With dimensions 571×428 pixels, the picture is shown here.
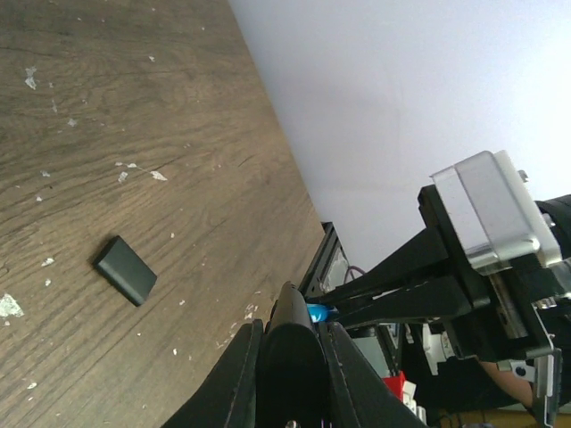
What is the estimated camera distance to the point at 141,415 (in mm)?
315

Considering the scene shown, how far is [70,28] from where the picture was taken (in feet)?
1.160

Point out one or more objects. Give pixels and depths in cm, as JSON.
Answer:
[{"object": "blue battery", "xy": [319, 312], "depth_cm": 20.2}, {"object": "remote", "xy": [287, 308], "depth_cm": 9.4}]

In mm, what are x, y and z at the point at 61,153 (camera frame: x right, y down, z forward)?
(-205, -57, 311)

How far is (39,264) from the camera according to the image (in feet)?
0.896

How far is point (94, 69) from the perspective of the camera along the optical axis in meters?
0.367

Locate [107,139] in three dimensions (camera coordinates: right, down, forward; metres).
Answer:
(-0.188, -0.080, 0.359)

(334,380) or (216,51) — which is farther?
(216,51)

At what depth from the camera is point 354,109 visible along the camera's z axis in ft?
2.491

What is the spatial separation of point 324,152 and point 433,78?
0.271 m

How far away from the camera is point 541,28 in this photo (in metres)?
0.611

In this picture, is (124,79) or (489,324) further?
(124,79)

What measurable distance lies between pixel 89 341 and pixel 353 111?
25.79 inches

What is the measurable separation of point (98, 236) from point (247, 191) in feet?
0.928

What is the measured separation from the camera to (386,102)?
0.736 m

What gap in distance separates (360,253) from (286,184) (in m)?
0.314

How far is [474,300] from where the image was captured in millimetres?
171
